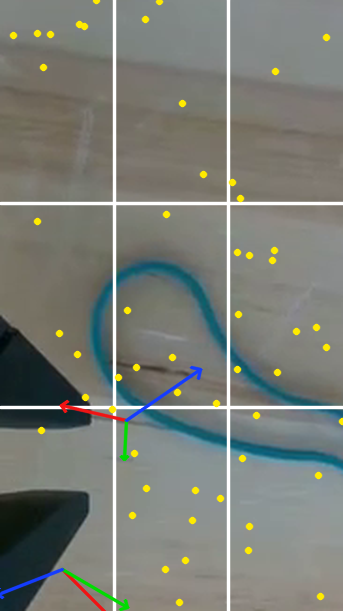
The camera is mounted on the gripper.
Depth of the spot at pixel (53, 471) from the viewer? approximately 0.131 m
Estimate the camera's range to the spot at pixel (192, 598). approximately 0.133 m
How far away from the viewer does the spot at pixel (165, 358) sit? approximately 0.134 m
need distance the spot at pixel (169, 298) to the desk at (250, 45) approximately 0.055 m
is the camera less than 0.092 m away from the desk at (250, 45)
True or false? false
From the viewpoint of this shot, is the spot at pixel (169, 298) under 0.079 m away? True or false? false
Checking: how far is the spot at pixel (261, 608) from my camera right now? approximately 0.134 m
